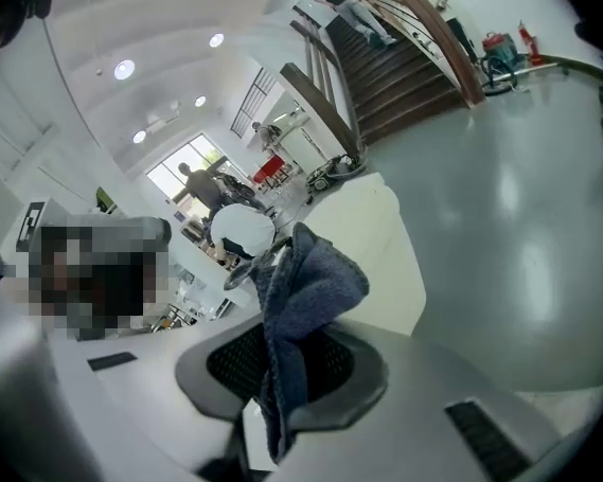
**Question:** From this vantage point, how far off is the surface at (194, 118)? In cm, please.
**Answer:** 497.2 centimetres

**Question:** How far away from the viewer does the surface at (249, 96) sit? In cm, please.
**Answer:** 494.4 centimetres

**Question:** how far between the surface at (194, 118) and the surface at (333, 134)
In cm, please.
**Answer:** 730.7 centimetres

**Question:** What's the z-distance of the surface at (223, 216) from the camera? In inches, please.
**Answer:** 51.9 inches

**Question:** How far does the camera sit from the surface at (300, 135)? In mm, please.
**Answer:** 1708 millimetres

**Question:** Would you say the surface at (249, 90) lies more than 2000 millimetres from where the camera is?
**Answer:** yep

